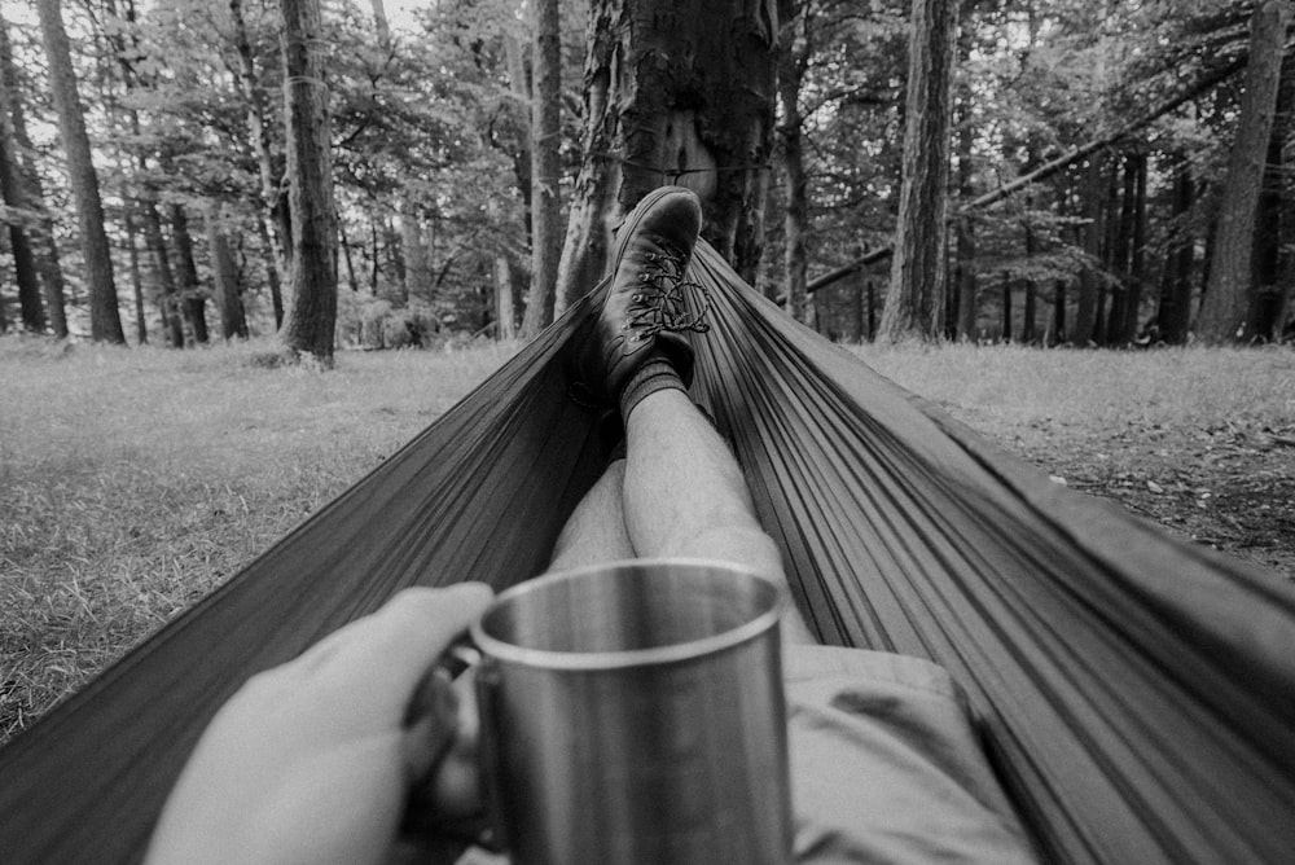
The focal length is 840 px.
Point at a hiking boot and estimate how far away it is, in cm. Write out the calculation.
Pixel: (644, 295)
Edges: (610, 404), (680, 187)
Size in pixels = sqrt((680 - 610)^2 + (404 - 187)^2) = 228 px
True size: about 23.5 cm
Distance = focal length * true size / size in pixels = 840 * 23.5 / 228 = 86.6 cm
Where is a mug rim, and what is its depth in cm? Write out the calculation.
Pixel: (626, 655)
Edges: (473, 637), (781, 609)
Size in pixels = sqrt((781 - 473)^2 + (637 - 609)^2) = 309 px
True size: about 9.0 cm
Distance = focal length * true size / size in pixels = 840 * 9.0 / 309 = 24.5 cm
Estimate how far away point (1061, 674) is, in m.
0.37
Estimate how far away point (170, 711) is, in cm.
37.9
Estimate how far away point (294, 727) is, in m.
0.28
